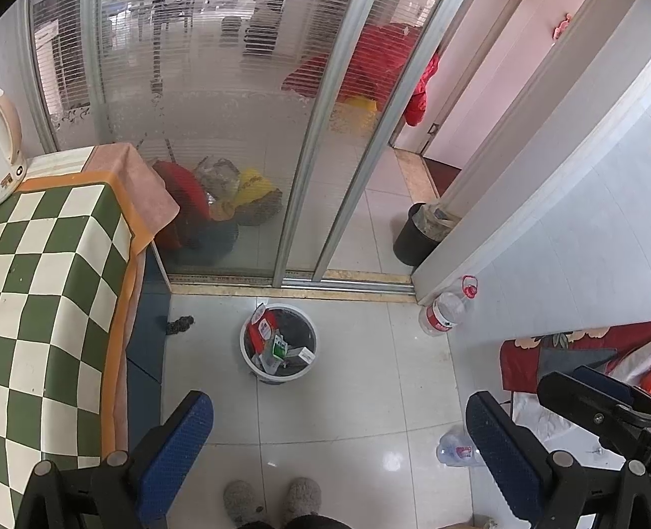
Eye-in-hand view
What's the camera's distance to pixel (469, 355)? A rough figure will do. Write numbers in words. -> One hundred seventeen centimetres.
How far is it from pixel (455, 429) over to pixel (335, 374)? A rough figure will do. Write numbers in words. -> Fifty-nine centimetres.
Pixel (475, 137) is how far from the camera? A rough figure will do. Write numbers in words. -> One hundred ninety-six centimetres.
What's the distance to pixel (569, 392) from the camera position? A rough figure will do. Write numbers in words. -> Nine centimetres.
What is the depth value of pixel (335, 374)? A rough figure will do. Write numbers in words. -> One hundred thirteen centimetres.
